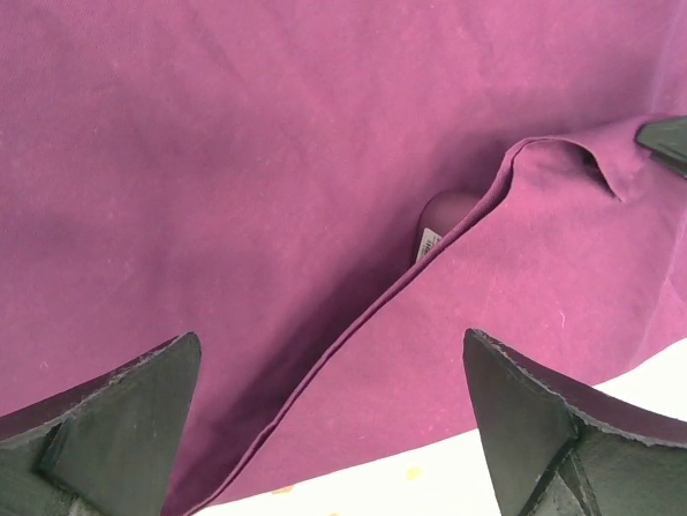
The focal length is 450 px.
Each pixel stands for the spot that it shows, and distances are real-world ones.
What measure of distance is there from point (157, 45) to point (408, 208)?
6.10 inches

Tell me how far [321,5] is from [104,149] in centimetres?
11.8

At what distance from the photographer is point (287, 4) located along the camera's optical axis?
20.4 centimetres

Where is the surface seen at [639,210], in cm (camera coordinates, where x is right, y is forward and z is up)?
(20.8, 30.7, 3.3)

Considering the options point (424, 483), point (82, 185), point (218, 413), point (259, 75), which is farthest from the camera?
point (424, 483)

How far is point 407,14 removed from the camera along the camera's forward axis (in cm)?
23.4

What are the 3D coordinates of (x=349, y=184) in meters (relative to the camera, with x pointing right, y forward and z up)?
(0.004, 0.247, 0.040)

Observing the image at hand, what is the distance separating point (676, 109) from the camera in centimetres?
38.1

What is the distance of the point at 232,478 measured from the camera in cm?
24.7

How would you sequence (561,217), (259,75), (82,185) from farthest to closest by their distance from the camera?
(561,217), (259,75), (82,185)

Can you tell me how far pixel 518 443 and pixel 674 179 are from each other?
0.296 metres

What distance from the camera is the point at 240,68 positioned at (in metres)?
0.203

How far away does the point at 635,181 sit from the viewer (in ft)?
0.960

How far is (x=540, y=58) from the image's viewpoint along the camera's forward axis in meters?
0.288

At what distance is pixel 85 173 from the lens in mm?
186

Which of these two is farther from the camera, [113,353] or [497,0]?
[497,0]

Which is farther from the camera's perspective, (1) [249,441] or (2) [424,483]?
(2) [424,483]

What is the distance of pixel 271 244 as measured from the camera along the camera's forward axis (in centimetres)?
23.5

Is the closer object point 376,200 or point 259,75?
point 259,75

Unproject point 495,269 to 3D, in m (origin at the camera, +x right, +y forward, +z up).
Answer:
(0.090, 0.264, -0.007)

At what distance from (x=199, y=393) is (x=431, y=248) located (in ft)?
0.479

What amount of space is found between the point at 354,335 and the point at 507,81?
0.608ft

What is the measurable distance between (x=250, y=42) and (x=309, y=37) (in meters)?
0.029
